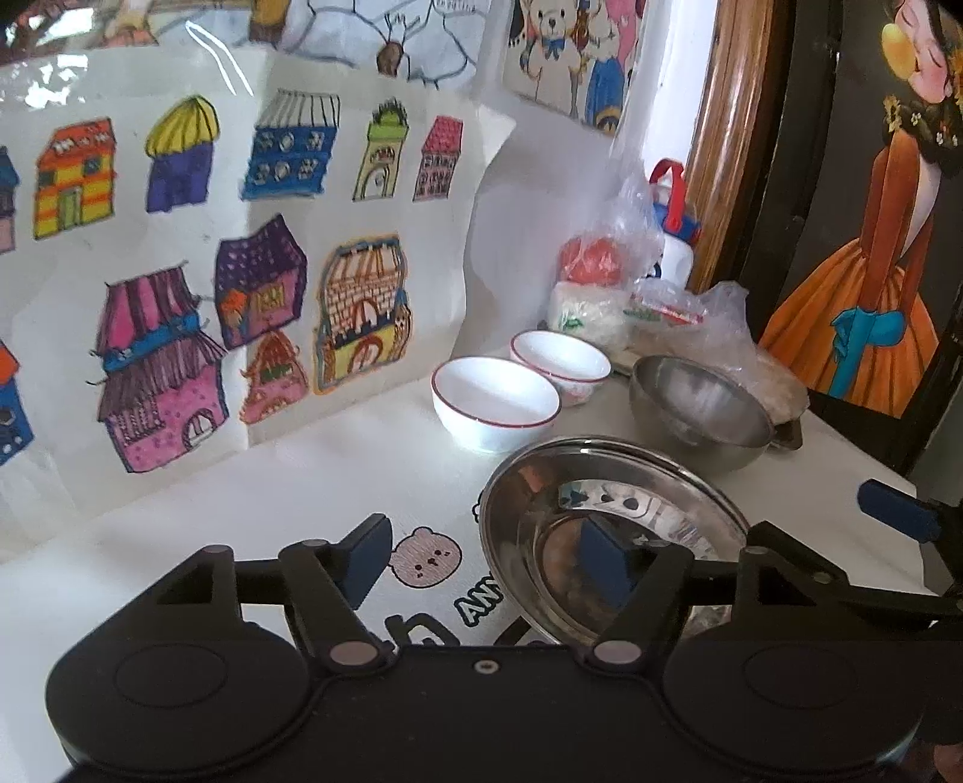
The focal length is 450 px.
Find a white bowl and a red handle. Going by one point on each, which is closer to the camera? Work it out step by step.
White bowl: pixel (493, 406), depth ≈ 33.5 cm
Red handle: pixel (677, 194), depth ≈ 44.2 cm
Compare the depths: 33.5 < 44.2
Answer: white bowl
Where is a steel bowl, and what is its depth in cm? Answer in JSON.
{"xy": [523, 515], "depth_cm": 22.8}
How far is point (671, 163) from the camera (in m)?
0.451
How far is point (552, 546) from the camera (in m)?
0.222
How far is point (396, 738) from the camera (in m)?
0.043
